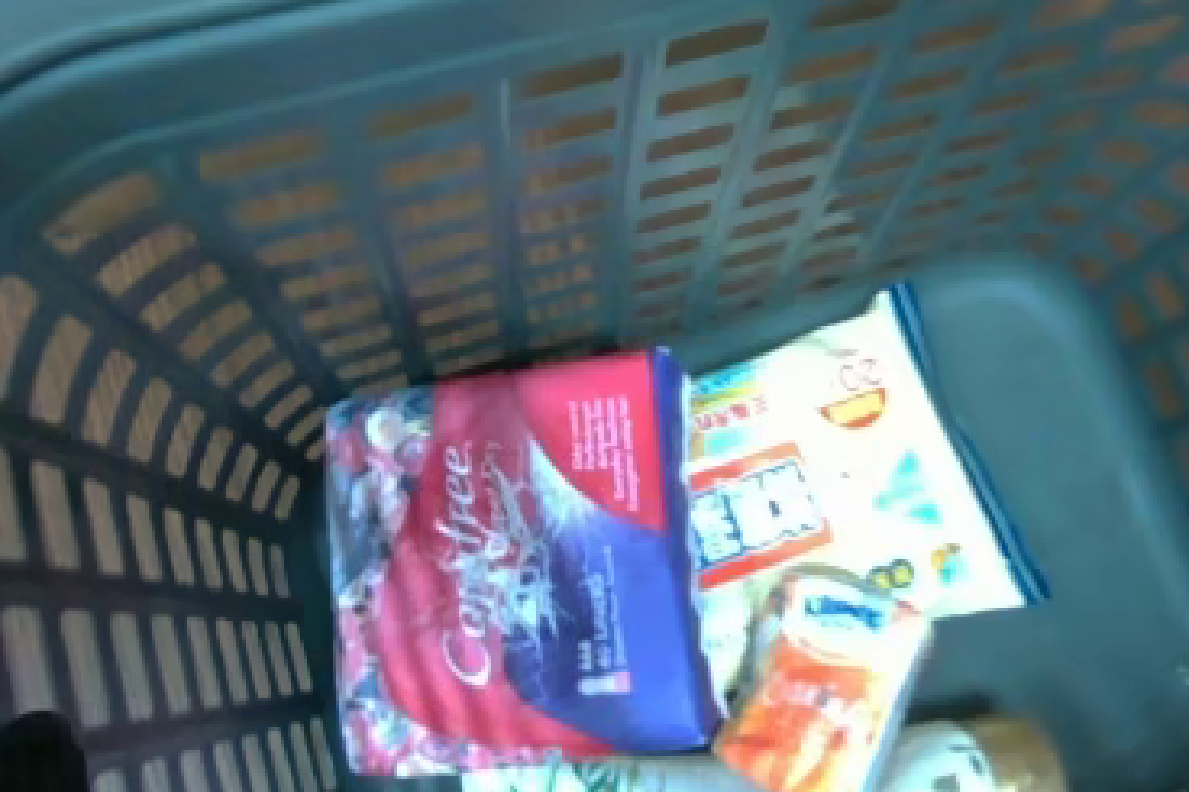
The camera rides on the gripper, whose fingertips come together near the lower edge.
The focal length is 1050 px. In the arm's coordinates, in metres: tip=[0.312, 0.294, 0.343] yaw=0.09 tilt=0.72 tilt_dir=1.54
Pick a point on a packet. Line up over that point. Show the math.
Packet: at (518, 628)
Going straight down, the gripper lands at: (524, 710)
Offset right in the picture ≈ -0.004 m
Offset up in the picture ≈ 0.025 m
Picture right, in the arm's axes = (cos(yaw), sin(yaw)) = (cos(0.09), sin(0.09)) = (0.996, 0.090)
Picture up, in the arm's axes = (-sin(yaw), cos(yaw)) = (-0.090, 0.996)
Move = offset right × picture right + offset up × picture up = -0.004 × (0.996, 0.090) + 0.025 × (-0.090, 0.996) = (-0.006, 0.025) m
Goal = tip + move = (0.312, 0.294) + (-0.006, 0.025) = (0.306, 0.319) m
Distance to move = √((-0.006)² + 0.025²) = 0.026 m
Lined up already (within 0.02 m)? 0.026 ≥ 0.02, so no
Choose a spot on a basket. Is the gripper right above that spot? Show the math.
Basket: at (1177, 82)
Going straight down, the gripper lands at: (524, 710)
Offset right in the picture ≈ 0.203 m
Offset up in the picture ≈ 0.201 m
Picture right, in the arm's axes = (cos(yaw), sin(yaw)) = (cos(0.09), sin(0.09)) = (0.996, 0.090)
Picture up, in the arm's axes = (-sin(yaw), cos(yaw)) = (-0.090, 0.996)
Move = offset right × picture right + offset up × picture up = 0.203 × (0.996, 0.090) + 0.201 × (-0.090, 0.996) = (0.184, 0.218) m
Goal = tip + move = (0.312, 0.294) + (0.184, 0.218) = (0.496, 0.512) m
Distance to move = √(0.184² + 0.218²) = 0.285 m
Lined up (within 0.02 m)? 0.285 ≥ 0.02, so no
